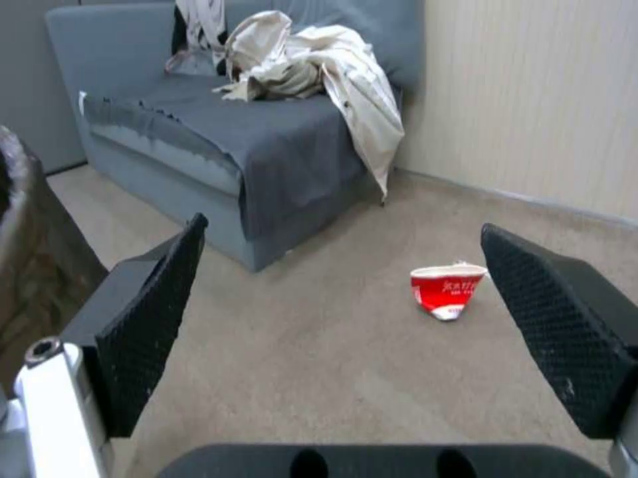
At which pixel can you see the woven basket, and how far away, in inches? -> I don't see the woven basket anywhere in the frame.
